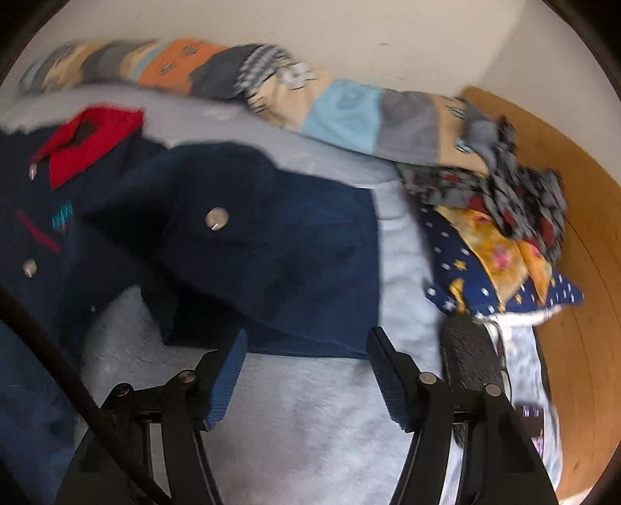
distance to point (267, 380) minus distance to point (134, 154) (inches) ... -2.0
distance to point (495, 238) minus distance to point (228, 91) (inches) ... -3.4
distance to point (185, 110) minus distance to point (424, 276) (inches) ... 2.9
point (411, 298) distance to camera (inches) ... 10.4
